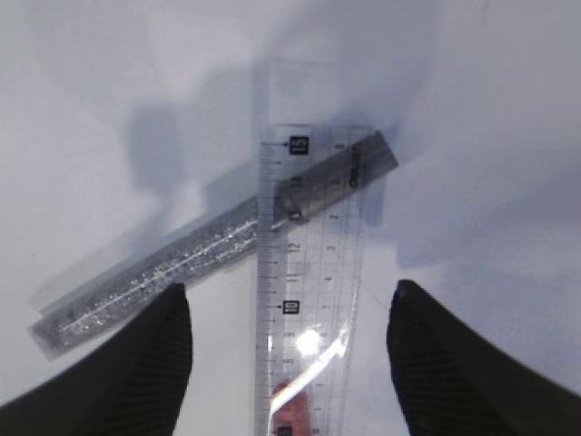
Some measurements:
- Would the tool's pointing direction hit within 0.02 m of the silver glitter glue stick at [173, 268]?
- No
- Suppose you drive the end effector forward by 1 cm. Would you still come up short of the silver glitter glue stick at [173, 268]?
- Yes
